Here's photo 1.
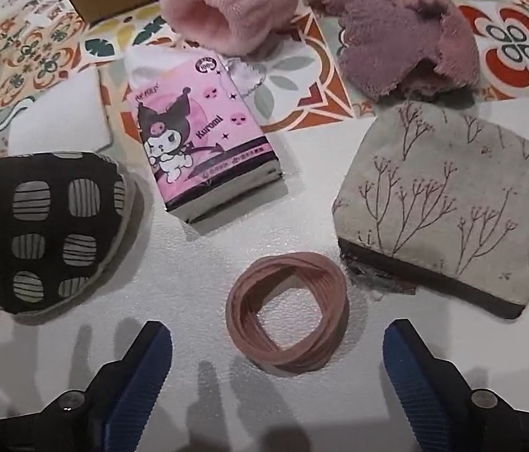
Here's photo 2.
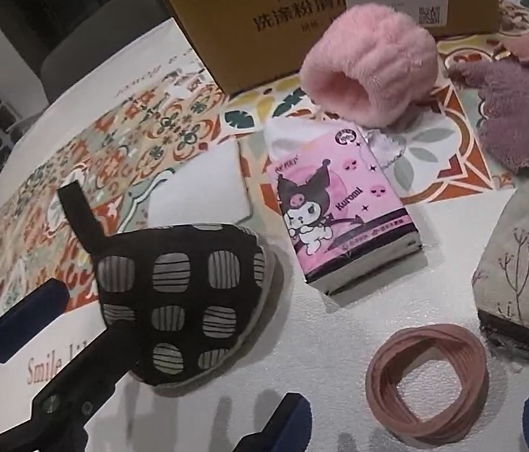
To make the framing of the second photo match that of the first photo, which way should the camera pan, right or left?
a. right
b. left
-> a
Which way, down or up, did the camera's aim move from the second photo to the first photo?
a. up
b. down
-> b
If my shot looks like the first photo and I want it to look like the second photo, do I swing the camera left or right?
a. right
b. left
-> b
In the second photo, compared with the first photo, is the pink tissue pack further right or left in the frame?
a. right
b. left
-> a
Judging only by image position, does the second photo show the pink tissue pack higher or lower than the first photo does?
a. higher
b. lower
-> b
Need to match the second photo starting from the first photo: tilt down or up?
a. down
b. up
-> b
